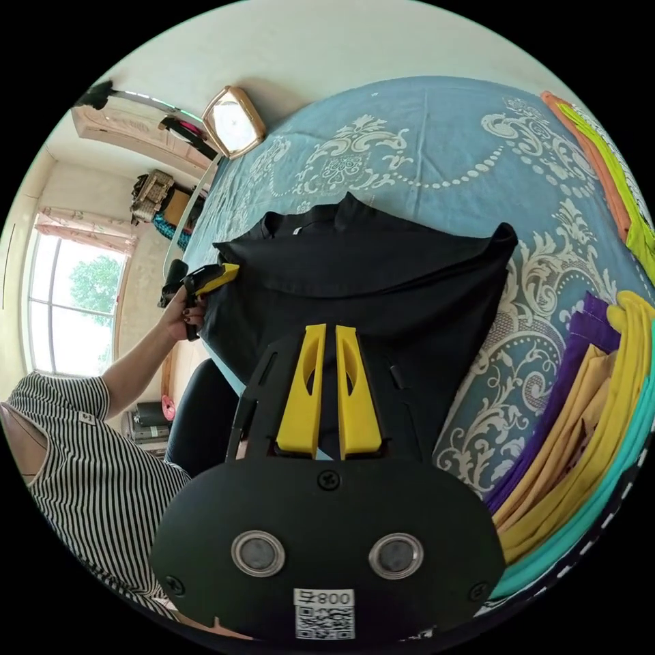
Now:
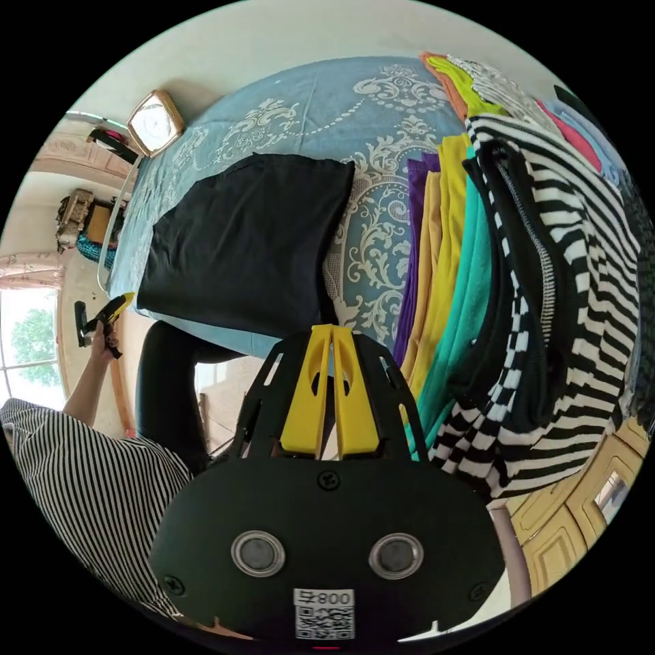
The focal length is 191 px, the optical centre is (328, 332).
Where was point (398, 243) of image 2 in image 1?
[513, 440]
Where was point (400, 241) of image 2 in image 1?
[516, 437]
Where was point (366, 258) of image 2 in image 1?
[468, 448]
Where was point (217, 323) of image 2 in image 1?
hidden
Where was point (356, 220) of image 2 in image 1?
[478, 389]
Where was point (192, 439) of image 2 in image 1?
hidden
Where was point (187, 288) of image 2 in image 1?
[243, 355]
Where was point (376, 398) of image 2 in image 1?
on the gripper
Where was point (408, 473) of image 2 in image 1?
on the gripper
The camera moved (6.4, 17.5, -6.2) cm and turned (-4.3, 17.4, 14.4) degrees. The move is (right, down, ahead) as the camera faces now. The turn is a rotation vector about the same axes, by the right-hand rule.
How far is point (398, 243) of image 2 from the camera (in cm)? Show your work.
In image 1: (513, 440)
Lens distortion: too large to triangulate
Estimated depth ≈ 23.9 cm
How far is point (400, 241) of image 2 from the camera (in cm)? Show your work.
In image 1: (516, 437)
Lens distortion: too large to triangulate
Estimated depth ≈ 23.8 cm
